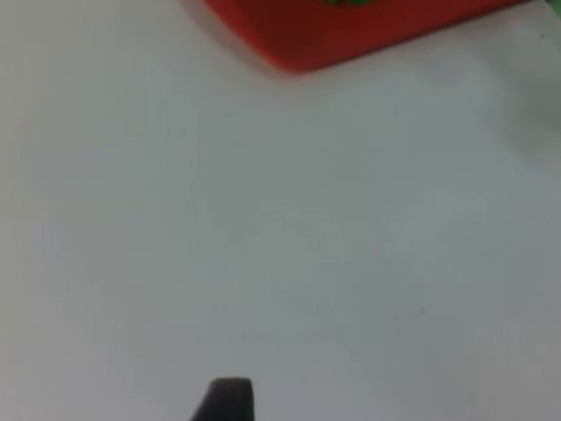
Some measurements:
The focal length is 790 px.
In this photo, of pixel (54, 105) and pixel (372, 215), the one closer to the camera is pixel (372, 215).
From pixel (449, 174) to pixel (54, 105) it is 29.4 cm.
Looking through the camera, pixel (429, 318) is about 46.1 cm away.
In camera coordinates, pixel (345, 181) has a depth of 53.2 cm.
